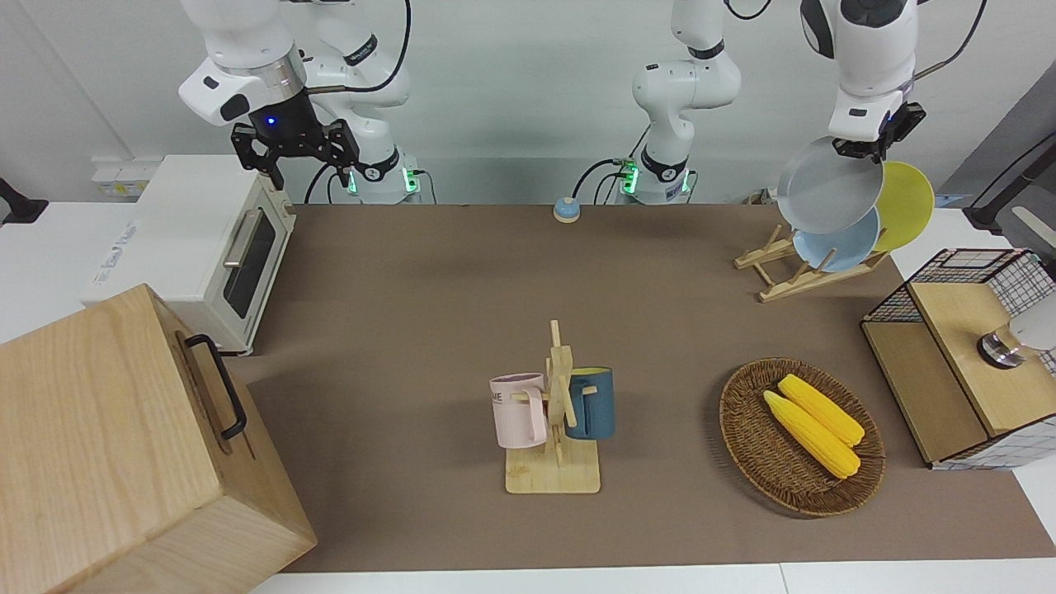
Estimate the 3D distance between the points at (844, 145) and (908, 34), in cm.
23.3
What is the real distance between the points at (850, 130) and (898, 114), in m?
0.091
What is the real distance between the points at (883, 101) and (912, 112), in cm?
14.5
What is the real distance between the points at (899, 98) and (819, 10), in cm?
16.5
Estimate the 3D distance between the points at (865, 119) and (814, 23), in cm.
15.0
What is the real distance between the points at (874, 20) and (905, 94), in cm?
15.9
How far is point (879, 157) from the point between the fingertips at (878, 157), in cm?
2.0
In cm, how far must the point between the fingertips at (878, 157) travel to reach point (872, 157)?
2.3
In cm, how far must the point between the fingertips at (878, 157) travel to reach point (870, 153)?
3.7
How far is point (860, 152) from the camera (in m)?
0.844
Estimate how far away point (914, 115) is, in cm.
79.2
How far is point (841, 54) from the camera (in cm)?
66.5
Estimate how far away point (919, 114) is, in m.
0.784
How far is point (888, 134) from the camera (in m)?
0.806
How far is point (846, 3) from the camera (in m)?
0.621
